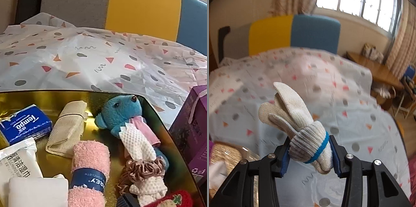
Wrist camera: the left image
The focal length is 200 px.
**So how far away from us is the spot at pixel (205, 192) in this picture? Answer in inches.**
about 10.6 in

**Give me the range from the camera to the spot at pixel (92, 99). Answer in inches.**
about 13.8 in

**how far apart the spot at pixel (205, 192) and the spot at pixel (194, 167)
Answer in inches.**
about 2.4 in

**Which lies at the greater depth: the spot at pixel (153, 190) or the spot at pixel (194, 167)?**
the spot at pixel (194, 167)

